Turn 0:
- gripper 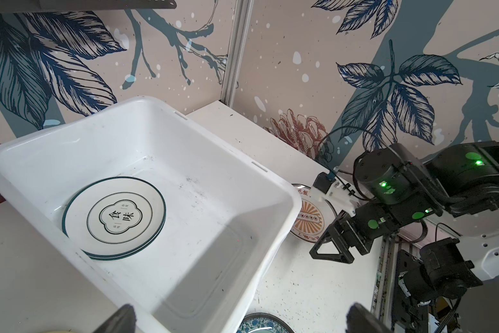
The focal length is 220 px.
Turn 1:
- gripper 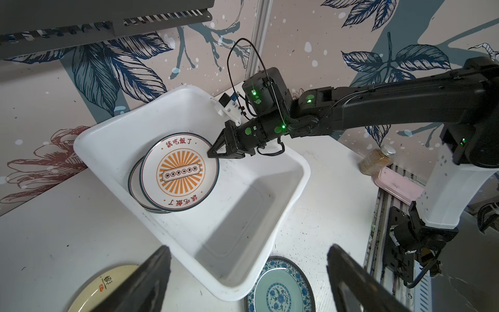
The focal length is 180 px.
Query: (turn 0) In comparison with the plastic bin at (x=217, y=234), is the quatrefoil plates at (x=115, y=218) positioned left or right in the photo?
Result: left
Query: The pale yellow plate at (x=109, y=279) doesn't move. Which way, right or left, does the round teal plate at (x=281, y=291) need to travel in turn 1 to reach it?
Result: left
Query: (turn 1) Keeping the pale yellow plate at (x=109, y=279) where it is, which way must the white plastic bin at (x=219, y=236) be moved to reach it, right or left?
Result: left
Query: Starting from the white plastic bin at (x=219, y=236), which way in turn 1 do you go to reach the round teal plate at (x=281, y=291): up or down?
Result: down
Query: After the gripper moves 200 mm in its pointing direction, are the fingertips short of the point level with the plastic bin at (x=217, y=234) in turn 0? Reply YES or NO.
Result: YES
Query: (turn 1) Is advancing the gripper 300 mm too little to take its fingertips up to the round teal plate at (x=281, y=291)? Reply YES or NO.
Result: NO
